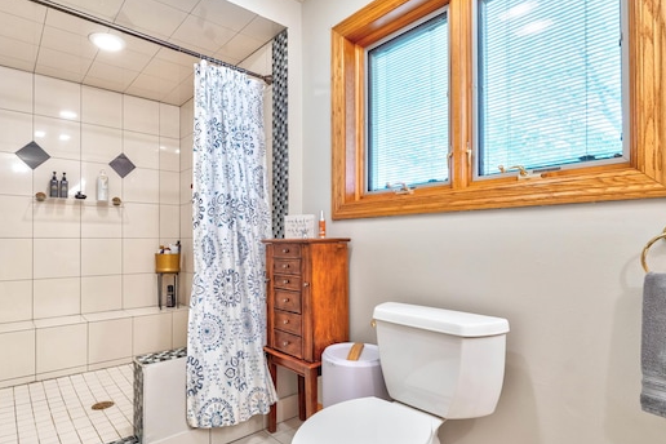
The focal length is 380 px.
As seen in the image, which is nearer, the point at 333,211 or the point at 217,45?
the point at 333,211

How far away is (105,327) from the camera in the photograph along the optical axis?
8.98ft

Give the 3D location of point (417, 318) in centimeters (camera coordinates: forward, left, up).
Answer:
(141, -31, -35)

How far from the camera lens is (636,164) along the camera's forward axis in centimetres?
124

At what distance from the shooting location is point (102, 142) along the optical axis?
3100 mm

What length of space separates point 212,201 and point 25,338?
5.92 feet

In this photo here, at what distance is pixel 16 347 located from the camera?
2.36m

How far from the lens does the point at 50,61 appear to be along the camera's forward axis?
8.50ft

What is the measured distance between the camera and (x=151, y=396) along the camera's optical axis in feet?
5.34

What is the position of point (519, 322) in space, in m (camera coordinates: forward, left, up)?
(1.42, -0.67, -0.37)

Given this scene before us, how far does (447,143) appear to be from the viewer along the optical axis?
5.79 ft

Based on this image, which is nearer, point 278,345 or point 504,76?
point 504,76

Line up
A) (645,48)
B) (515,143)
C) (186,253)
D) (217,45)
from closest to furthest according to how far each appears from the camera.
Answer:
(645,48) < (515,143) < (217,45) < (186,253)

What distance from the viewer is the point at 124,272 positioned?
3.16 metres

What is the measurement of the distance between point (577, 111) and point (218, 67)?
5.40 feet

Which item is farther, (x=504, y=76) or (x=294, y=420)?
(x=294, y=420)

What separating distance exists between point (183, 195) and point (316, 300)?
222 centimetres

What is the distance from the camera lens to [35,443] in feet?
5.49

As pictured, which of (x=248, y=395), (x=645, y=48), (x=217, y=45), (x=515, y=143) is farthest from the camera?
(x=217, y=45)

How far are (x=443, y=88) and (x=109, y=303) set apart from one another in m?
2.98

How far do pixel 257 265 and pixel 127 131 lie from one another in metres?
2.10

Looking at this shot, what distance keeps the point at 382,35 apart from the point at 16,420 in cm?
287

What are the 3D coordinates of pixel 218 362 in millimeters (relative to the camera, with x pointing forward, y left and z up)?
(1818, 570, -696)
